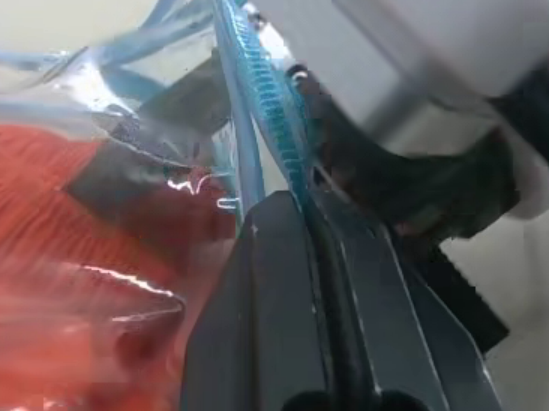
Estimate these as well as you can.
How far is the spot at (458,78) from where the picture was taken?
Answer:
About 8.1 cm.
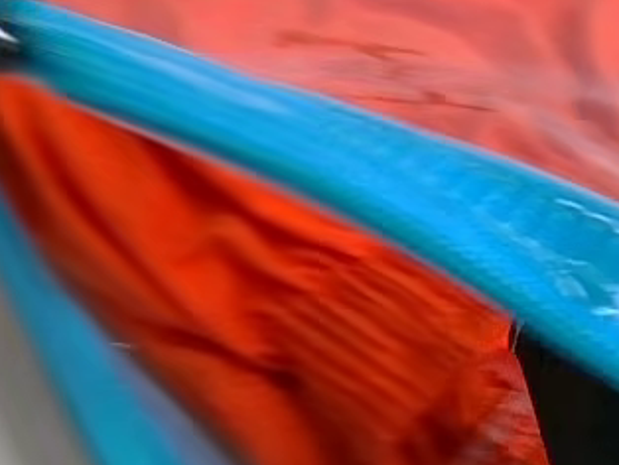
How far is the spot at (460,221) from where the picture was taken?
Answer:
About 7.7 cm.
